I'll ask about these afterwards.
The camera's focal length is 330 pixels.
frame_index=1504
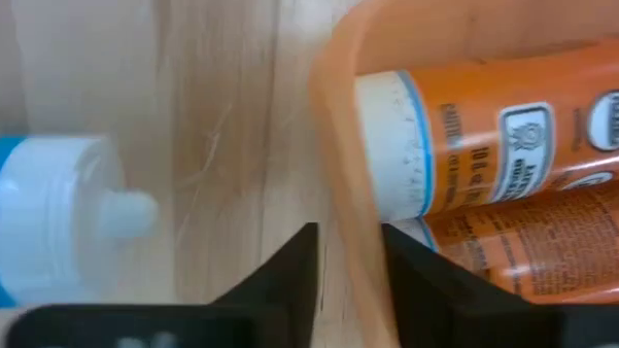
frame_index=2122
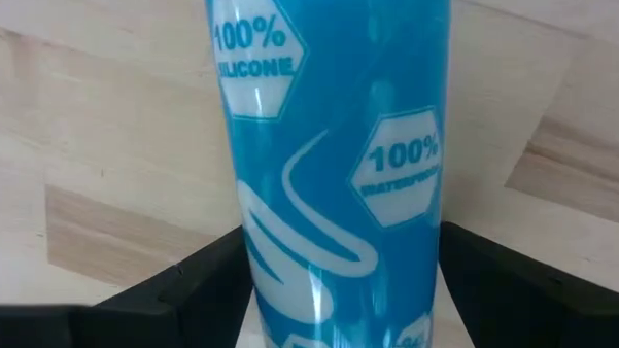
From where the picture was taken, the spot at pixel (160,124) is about 10 cm away.
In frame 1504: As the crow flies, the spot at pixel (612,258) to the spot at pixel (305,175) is 11 cm.
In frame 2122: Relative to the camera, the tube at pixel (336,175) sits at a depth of 7 cm.
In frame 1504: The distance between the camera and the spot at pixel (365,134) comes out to 9 cm.
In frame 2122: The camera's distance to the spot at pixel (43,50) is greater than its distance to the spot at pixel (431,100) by 3 cm.
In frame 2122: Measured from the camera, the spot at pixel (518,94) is 9 cm away.
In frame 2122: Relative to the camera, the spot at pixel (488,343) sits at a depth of 8 cm.
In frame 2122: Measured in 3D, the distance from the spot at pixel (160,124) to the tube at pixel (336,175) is 7 cm.
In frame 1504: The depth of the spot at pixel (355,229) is 10 cm.
